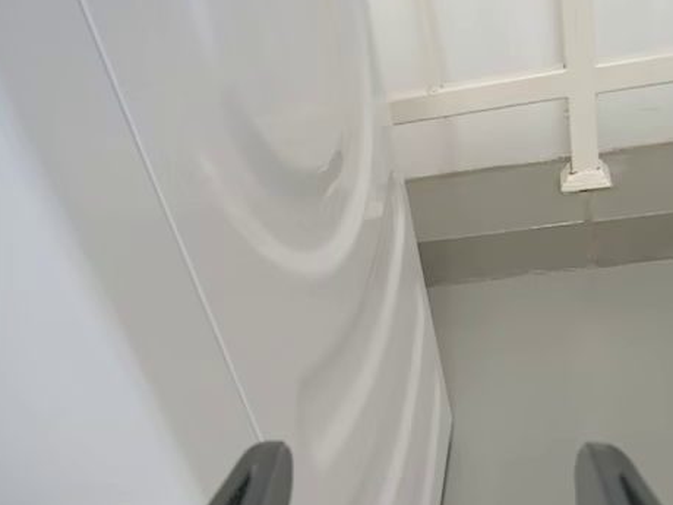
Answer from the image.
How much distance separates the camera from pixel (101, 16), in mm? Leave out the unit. 244
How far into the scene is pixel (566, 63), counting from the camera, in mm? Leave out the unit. 1001
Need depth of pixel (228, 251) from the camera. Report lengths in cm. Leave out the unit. 30.6
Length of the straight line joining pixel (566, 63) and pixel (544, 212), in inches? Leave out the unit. 8.1
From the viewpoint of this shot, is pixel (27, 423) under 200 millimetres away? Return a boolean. false
